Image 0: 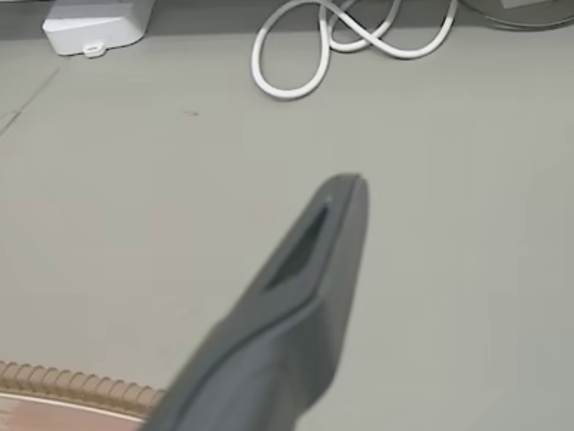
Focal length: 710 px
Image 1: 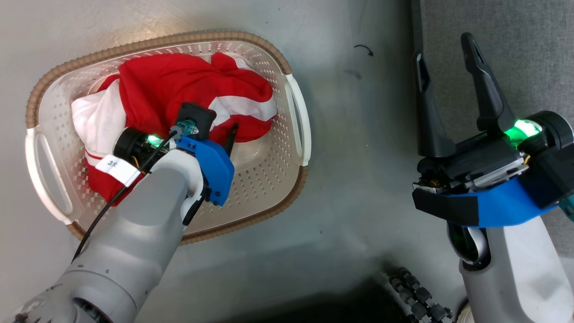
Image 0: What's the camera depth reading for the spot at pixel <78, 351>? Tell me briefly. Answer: That's 54.8 centimetres.
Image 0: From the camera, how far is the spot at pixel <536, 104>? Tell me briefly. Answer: Depth: 57.4 centimetres.
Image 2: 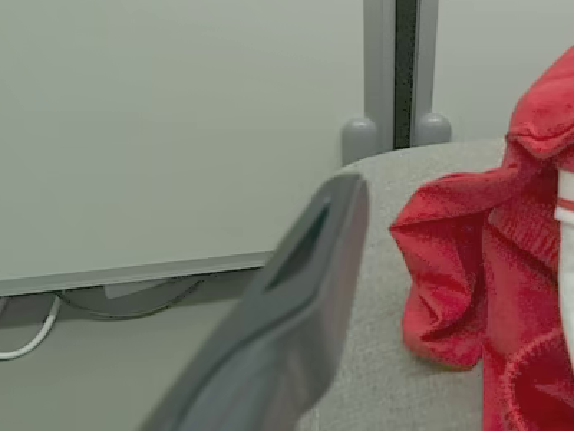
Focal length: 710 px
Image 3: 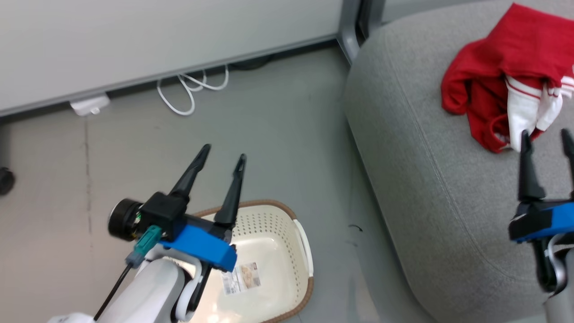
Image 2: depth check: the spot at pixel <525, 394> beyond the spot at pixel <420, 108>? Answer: nope
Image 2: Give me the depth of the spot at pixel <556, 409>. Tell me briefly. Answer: I'd say 22.8 centimetres.
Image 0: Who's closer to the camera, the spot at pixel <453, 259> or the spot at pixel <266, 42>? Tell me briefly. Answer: The spot at pixel <453, 259> is closer.
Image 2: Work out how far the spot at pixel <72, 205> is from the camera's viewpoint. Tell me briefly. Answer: Its depth is about 80.6 centimetres.
